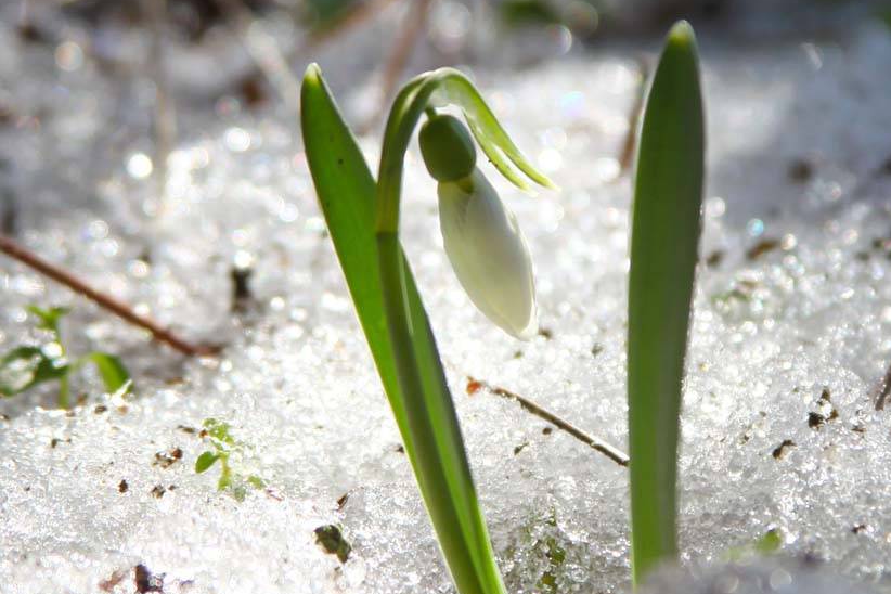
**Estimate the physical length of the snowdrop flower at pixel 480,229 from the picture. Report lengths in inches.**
It comes to about 1.0 inches.

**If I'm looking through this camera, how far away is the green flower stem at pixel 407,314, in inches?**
Roughly 7.7 inches from the viewpoint.

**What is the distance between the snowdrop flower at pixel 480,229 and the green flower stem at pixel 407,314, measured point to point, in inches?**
~0.5 inches

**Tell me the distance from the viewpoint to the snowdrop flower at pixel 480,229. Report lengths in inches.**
About 8.0 inches from the camera.

